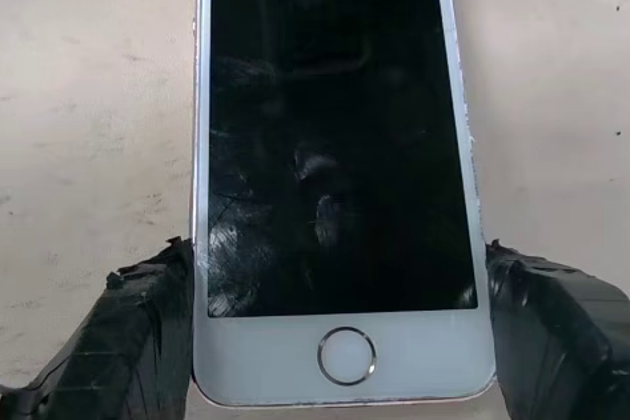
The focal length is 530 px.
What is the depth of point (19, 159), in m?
0.122
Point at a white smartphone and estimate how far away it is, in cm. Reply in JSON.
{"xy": [341, 291], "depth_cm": 9.6}
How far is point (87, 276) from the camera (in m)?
0.115
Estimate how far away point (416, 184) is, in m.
0.102
